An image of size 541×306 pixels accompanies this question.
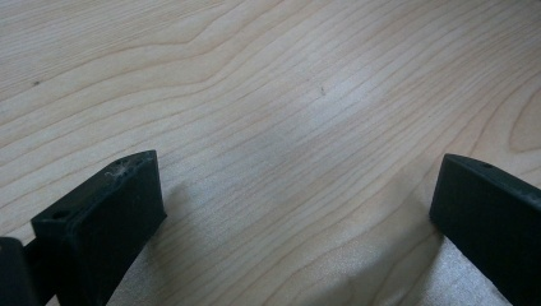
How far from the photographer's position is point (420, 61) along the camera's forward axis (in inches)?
4.89

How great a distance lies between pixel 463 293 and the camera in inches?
3.35

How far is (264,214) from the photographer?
0.095m

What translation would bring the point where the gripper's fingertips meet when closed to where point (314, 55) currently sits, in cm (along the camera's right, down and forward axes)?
(1.0, -5.2, 1.2)

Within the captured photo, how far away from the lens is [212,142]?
107 millimetres

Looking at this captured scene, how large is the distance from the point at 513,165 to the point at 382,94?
55 mm

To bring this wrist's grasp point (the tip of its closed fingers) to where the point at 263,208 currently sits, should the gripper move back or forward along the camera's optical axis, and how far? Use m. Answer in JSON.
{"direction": "back", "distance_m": 0.017}

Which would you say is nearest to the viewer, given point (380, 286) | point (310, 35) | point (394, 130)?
point (380, 286)

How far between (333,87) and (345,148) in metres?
0.029

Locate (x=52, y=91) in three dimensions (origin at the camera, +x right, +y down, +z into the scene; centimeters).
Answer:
(-9.3, -2.6, 11.7)

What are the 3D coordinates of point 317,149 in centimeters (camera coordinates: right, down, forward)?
(1.8, -0.1, 10.6)

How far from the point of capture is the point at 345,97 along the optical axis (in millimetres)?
116

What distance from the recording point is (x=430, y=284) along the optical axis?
86 millimetres

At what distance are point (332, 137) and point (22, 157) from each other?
0.118 metres

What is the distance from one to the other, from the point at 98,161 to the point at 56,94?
0.040 metres

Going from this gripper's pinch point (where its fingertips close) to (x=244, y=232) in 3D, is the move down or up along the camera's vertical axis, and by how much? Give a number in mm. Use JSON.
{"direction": "down", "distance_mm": 19}

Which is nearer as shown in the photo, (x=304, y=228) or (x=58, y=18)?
(x=304, y=228)

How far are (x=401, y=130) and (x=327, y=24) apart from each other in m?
0.064

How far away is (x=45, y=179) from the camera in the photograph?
0.330ft

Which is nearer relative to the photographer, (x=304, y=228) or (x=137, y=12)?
(x=304, y=228)

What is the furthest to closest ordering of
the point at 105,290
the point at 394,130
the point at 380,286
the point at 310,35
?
the point at 310,35
the point at 394,130
the point at 380,286
the point at 105,290

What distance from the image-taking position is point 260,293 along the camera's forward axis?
8.5 centimetres

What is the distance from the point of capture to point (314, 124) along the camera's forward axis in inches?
4.34

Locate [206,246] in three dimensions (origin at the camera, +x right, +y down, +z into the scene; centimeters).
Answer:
(-2.1, 3.1, 9.1)

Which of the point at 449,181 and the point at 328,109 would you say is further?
the point at 328,109

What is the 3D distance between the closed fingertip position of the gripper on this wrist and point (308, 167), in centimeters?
1.2

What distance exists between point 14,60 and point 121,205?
0.112 m
